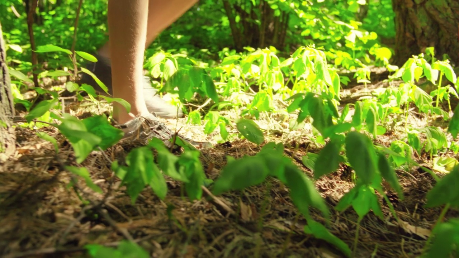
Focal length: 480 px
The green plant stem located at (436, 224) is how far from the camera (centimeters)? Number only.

64

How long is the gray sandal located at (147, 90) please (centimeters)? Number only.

29

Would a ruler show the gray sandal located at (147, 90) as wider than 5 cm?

Yep.

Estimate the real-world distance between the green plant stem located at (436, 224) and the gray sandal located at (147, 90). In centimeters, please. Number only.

86

